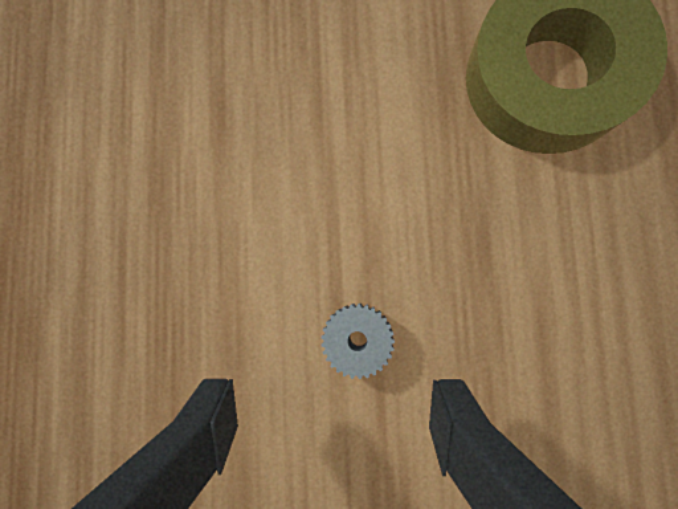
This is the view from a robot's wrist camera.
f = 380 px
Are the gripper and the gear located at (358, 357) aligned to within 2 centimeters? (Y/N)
Y

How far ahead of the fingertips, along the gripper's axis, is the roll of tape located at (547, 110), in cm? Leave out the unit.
5.5

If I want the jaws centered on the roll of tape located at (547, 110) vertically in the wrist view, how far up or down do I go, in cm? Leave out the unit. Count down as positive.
-8.6

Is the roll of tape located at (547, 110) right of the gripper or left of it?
right

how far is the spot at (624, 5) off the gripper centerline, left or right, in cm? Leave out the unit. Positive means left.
-10.7

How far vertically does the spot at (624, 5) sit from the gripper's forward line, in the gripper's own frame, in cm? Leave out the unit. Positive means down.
-12.3

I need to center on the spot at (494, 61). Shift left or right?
right

